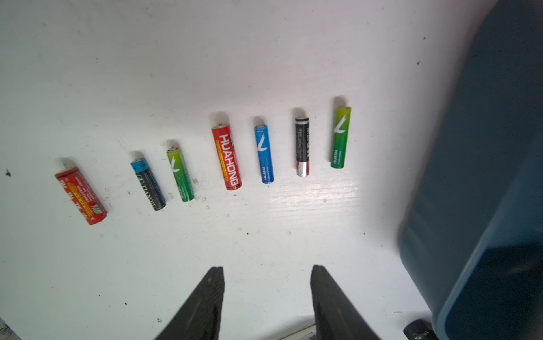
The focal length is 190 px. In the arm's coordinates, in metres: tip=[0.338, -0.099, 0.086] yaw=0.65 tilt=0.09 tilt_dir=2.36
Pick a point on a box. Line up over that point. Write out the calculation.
Box: at (484, 176)
Going straight down, the gripper lands at: (270, 194)
Offset right in the image ≈ 0.123 m
Offset up in the image ≈ 0.037 m
Image right, in the arm's axes = (cos(yaw), sin(yaw)) = (cos(0.65), sin(0.65)) = (0.796, 0.605)
Image up, in the arm's axes = (-sin(yaw), cos(yaw)) = (-0.605, 0.796)
Move = offset right × image right + offset up × image up = 0.123 × (0.796, 0.605) + 0.037 × (-0.605, 0.796) = (0.076, 0.104) m
Goal = tip + move = (0.338, -0.099) + (0.076, 0.104) = (0.414, 0.005) m
Distance to move = √(0.076² + 0.104²) = 0.129 m
Lined up already (within 0.02 m)? 0.129 ≥ 0.02, so no
